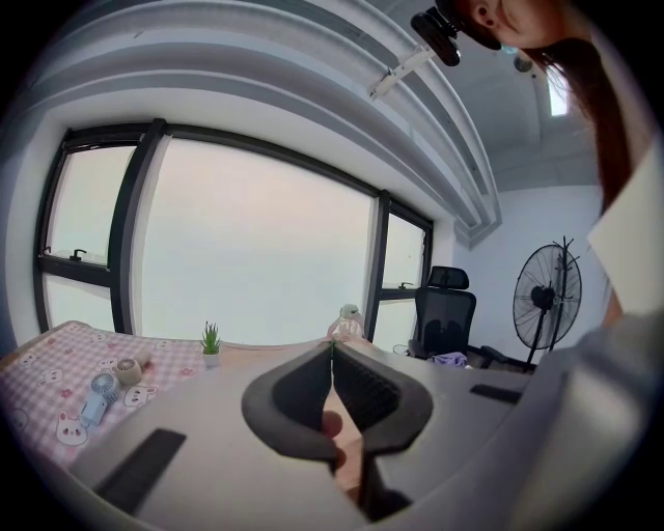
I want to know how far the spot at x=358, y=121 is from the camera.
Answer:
about 766 mm
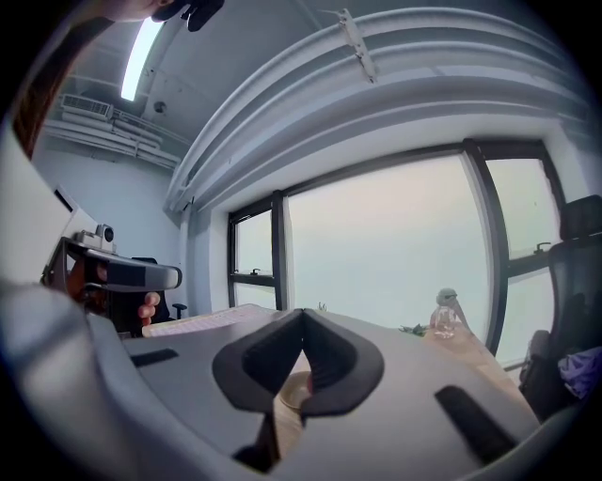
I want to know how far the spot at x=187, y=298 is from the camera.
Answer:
about 1678 mm
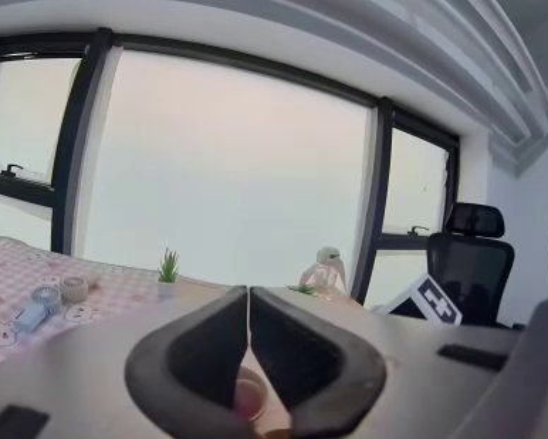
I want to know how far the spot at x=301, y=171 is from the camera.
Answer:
about 1161 mm
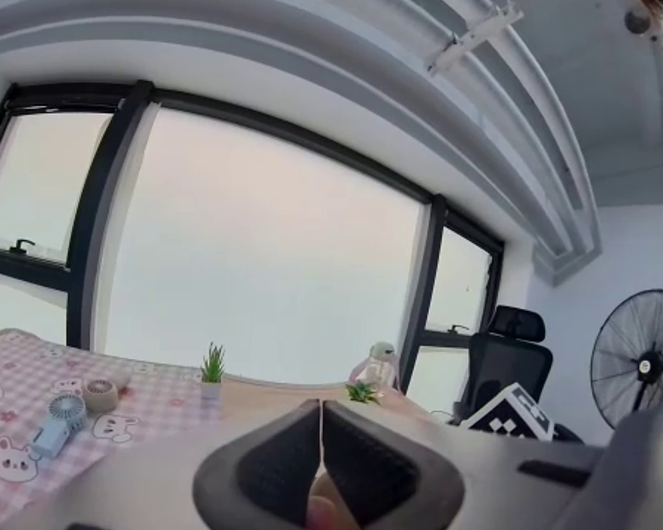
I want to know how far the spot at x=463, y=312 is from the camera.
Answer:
about 1562 mm
